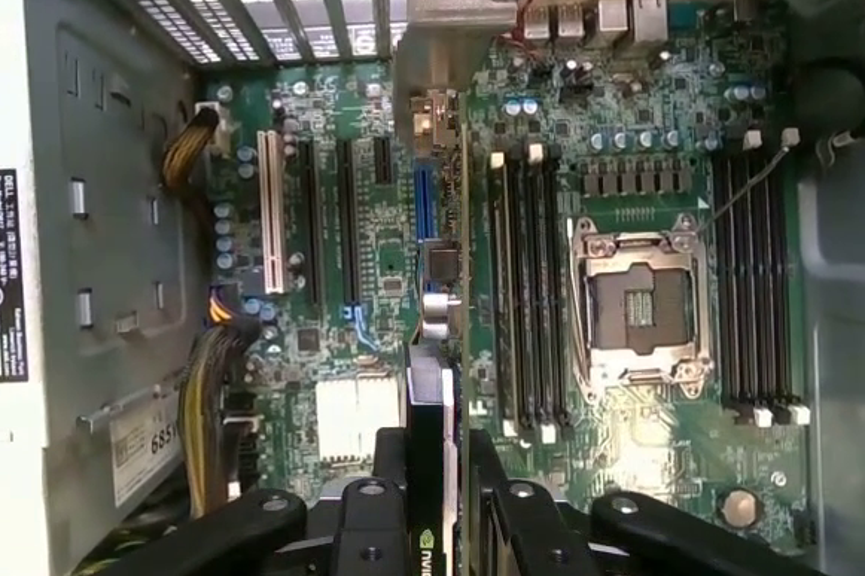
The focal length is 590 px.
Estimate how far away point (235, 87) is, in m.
0.32
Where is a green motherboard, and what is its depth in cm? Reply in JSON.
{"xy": [634, 130], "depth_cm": 32.0}
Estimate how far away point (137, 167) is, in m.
0.25
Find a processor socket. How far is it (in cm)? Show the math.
Location: (640, 283)
Endpoints: (637, 233), (644, 383)
Size in pixels = sqrt((644 - 637)^2 + (383 - 233)^2) = 150 px
True size: about 8.2 cm
Depth = focal length * true size / size in pixels = 590 * 8.2 / 150 = 32.3 cm
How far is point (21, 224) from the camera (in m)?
0.18
